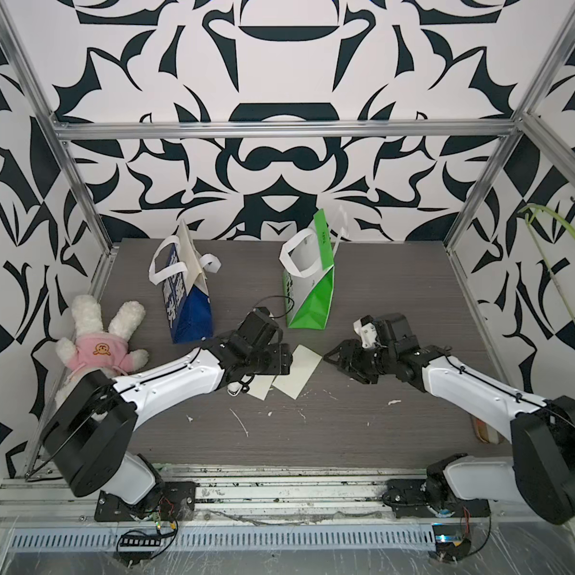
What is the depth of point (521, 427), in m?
0.441
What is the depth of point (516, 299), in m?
0.962
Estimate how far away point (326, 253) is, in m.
0.846
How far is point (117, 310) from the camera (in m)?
0.972
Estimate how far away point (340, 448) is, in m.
0.821
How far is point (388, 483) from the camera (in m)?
0.769
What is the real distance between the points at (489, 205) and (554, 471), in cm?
86.1
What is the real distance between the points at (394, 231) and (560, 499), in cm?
92.7
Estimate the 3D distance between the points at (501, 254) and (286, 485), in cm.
83.9
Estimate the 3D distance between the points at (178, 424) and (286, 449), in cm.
26.0
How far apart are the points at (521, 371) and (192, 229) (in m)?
1.036
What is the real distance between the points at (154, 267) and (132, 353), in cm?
22.9
